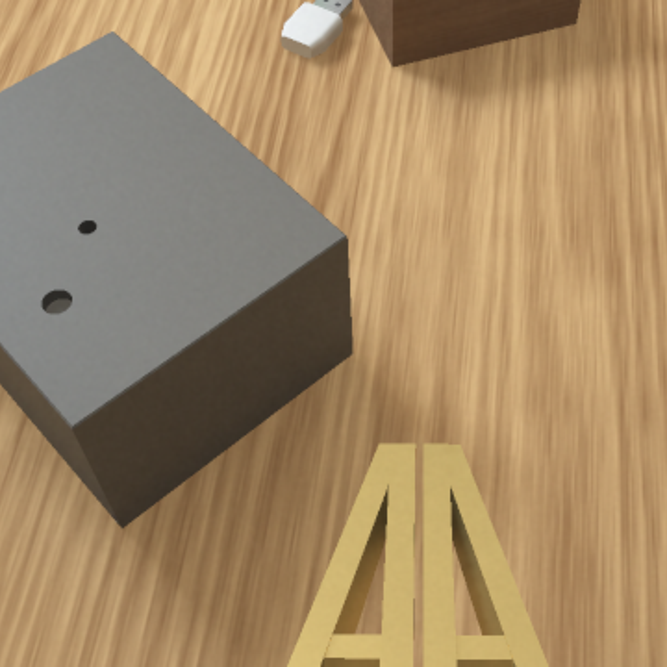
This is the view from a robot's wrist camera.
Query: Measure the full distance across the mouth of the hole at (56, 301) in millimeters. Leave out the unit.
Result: 8
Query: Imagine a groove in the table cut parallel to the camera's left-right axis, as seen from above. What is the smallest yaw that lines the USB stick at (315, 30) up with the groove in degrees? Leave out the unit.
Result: 59
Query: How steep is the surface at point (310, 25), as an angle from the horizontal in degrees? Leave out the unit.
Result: 2
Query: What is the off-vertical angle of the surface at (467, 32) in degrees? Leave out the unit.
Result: 0
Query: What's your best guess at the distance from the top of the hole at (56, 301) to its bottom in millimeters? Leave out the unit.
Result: 4
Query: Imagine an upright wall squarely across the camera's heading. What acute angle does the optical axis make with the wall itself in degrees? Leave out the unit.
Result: 34
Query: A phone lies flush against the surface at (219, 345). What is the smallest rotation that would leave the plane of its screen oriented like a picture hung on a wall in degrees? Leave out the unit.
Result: 0
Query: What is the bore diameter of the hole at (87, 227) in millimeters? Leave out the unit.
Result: 5
